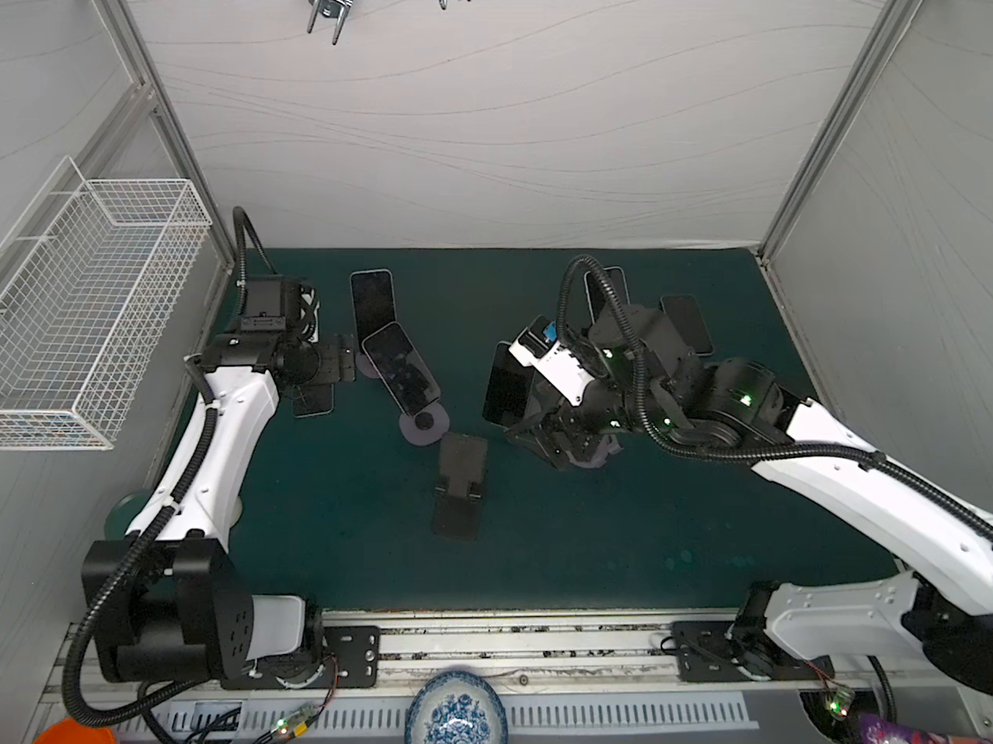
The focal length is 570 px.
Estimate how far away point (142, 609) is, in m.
0.429
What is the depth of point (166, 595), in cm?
44.5
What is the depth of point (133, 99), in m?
0.911
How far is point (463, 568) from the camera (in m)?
0.833
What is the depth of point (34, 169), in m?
0.725
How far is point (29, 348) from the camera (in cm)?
67.3
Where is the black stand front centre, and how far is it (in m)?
(460, 519), 0.871 m
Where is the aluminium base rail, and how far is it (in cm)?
(786, 648), 62.9 cm
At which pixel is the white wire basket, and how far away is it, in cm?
(47, 345), 69.2 cm
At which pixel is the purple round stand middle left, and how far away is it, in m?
(430, 425), 0.975 m
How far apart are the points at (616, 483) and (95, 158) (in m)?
0.919
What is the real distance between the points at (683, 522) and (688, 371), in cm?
49.1
